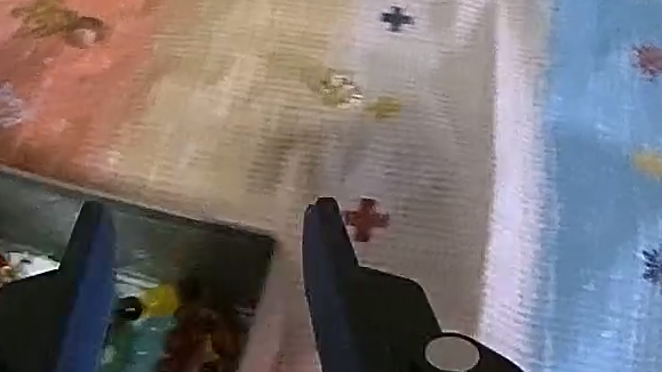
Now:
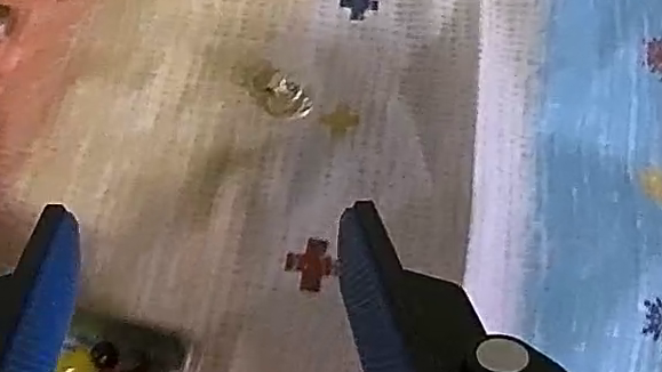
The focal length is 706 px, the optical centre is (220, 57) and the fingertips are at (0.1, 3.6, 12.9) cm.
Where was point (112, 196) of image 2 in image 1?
[193, 168]
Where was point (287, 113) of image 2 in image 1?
[339, 103]
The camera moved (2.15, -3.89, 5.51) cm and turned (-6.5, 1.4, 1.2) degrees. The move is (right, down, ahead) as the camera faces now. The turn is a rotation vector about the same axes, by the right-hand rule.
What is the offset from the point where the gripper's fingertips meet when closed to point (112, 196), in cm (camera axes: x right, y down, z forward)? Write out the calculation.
Match in image 1: (193, 168)
Lens distortion: small
With the camera's turn undone = (193, 168) rotated by (6.5, -1.4, -1.2) degrees = (178, 88)
Disparity in y = 88 - 196 = -108 px
Pixels from centre = 88 - 57 = 31 px
Depth = (focal length * move down - pixels from centre * move ahead) / disparity = (706 * (-3.89) - 31 * 5.51) / (-108) = (-2746.34 - 170.81) / (-108) = -2917.15 / (-108) = 27.0 cm
Right of the camera ≈ -4.2 cm
Down from the camera ≈ 5.5 cm
Offset = (right, down, depth) - fingertips = (-4.2, 5.5, 27.0) - (0.1, 3.6, 12.9) = (-4.3, 1.9, 14.1) cm
Between the fingers? no
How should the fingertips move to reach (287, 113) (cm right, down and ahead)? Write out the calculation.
Match in image 1: (339, 103)
Lens distortion: small
With the camera's turn undone = (339, 103) rotated by (6.5, -1.4, -1.2) degrees = (321, 20)
Disparity in y = 20 - 113 = -93 px
Pixels from centre = 20 - 57 = -37 px
Depth = (focal length * move down - pixels from centre * move ahead) / disparity = (706 * (-3.89) - (-37) * 5.51) / (-93) = (-2746.34 - (-203.87)) / (-93) = -2542.47 / (-93) = 27.3 cm
Right of the camera = (x - centre x) * depth / focal length = (287 - 220) * 27.3 / 706 = 2.6 cm
Down from the camera = (y - centre y) * depth / focal length = (113 - 57) * 27.3 / 706 = 2.2 cm
Offset = (right, down, depth) - fingertips = (2.6, 2.2, 27.3) - (0.1, 3.6, 12.9) = (2.5, -1.4, 14.4) cm
Between the fingers? no
